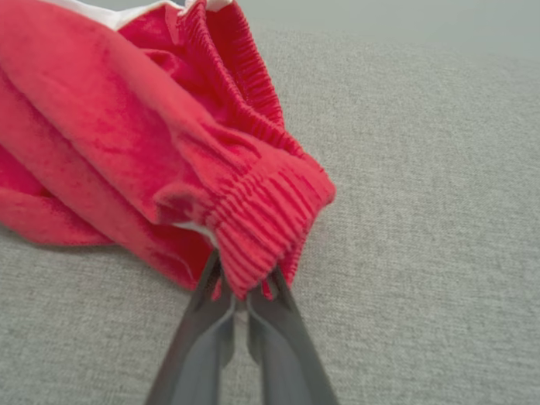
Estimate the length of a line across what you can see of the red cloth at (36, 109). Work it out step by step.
Actual size: about 7.9 cm
Endpoints: (19, 233), (51, 4)
Size in the image = sqrt((51 - 19)^2 + (233 - 4)^2) = 231 px
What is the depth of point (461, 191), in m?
0.182
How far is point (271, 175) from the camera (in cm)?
9.0
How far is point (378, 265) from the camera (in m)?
0.150
